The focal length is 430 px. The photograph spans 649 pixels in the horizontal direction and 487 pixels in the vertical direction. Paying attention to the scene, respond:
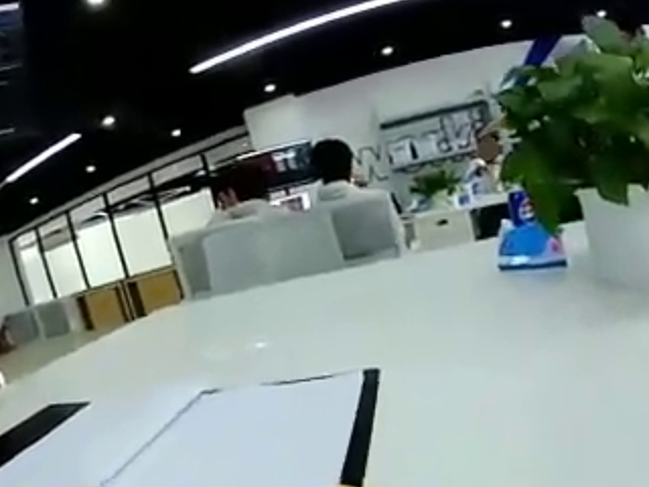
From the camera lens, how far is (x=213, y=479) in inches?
10.39

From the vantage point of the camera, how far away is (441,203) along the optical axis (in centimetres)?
311.7

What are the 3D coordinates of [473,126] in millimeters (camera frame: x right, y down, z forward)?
(1847, -1425, 4846)

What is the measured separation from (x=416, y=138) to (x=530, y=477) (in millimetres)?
5047

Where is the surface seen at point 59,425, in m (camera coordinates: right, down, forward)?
(-0.327, 0.226, 0.426)

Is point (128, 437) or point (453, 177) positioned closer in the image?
point (128, 437)

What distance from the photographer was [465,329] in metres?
0.479

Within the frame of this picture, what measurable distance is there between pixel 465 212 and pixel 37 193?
190.71 inches

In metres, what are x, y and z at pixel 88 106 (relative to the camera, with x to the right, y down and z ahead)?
(-2.333, -1.526, 3.806)

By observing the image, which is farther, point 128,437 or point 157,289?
point 157,289

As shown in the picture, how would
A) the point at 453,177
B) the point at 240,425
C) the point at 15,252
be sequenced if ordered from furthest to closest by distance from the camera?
the point at 15,252, the point at 453,177, the point at 240,425

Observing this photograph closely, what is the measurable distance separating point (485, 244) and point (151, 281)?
474.9 centimetres

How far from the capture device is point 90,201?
478.8 centimetres

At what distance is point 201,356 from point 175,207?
4861 millimetres

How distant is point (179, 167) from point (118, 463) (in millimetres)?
5290

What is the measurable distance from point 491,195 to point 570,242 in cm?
243.7

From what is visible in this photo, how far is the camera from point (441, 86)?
4.928 meters

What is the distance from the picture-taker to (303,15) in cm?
347.6

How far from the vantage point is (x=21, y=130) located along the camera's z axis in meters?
0.705

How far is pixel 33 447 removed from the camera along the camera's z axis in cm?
35.9

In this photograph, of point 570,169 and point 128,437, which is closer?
point 128,437

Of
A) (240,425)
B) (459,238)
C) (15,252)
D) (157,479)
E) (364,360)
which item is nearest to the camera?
(157,479)

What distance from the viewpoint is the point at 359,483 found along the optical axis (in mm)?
237
